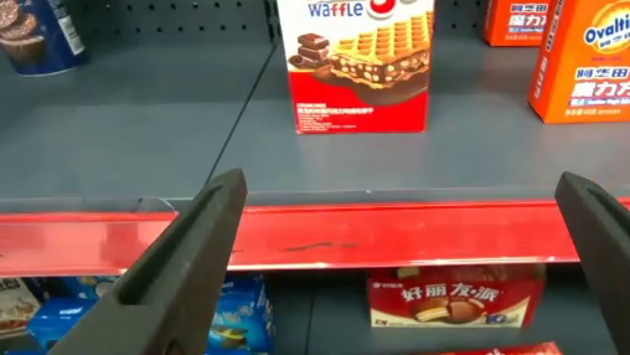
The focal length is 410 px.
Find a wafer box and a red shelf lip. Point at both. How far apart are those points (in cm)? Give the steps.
Wafer box: at (356, 15), depth ≈ 25.2 cm
Red shelf lip: at (399, 233), depth ≈ 24.9 cm
Offset across the image ≈ 13.9 cm
Depth offset = 25.2 − 24.9 = 0.3 cm
Distance = √(offset across the image² + depth offset²) = √(13.9² + 0.3²) = 13.9 cm
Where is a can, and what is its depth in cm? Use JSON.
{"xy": [22, 9], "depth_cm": 38.9}
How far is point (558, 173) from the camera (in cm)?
25.5
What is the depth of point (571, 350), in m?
0.60
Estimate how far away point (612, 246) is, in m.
0.10
